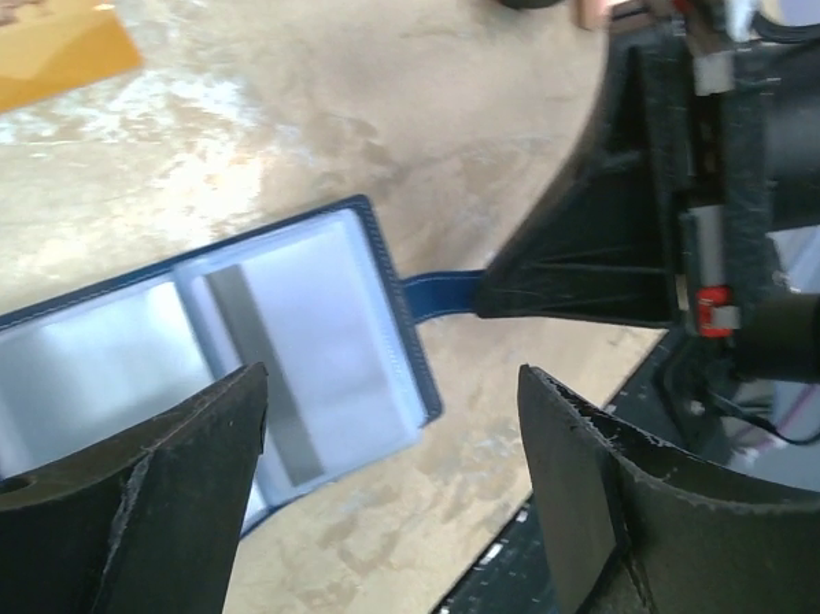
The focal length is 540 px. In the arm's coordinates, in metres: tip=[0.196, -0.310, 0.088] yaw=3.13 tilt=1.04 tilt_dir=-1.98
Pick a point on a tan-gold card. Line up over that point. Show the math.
Tan-gold card: at (34, 32)
Spot straight below the gripper: (312, 366)
Error right in the image ≈ -0.089 m
Error up in the image ≈ 0.106 m
Image right, in the arm's axes = (cos(yaw), sin(yaw)) = (cos(3.13), sin(3.13)) = (-1.000, 0.012)
Image up, in the arm's axes = (-sin(yaw), cos(yaw)) = (-0.012, -1.000)
Move = error right × image right + error up × image up = -0.089 × (-1.000, 0.012) + 0.106 × (-0.012, -1.000) = (0.088, -0.107) m
Goal = tip + move = (0.196, -0.310) + (0.088, -0.107) = (0.284, -0.417) m
Length of the move = √(0.088² + (-0.107)²) = 0.139 m
Lined up to begin with (within 0.02 m)? 0.139 ≥ 0.02, so no
